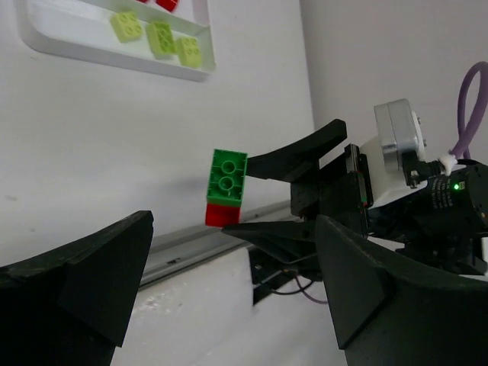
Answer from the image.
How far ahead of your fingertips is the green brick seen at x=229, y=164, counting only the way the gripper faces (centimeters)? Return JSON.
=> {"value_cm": 10.9}
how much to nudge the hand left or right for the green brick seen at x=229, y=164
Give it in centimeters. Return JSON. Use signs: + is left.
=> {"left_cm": 0.8}
